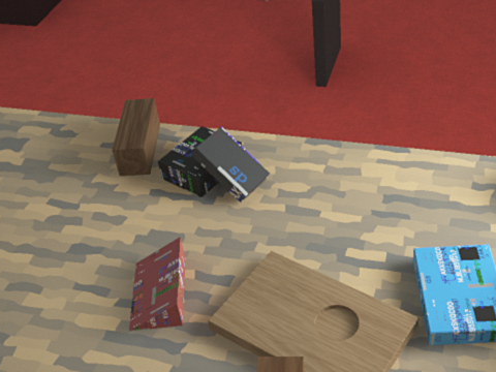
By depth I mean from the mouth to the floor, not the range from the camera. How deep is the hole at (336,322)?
around 5 mm
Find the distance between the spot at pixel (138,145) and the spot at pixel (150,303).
around 202 mm
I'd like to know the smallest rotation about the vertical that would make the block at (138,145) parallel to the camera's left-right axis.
around 89 degrees
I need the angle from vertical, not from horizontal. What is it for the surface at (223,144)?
around 58 degrees
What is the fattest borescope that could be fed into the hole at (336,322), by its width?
around 38 mm
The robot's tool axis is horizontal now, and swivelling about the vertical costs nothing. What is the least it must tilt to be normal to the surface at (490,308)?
around 90 degrees
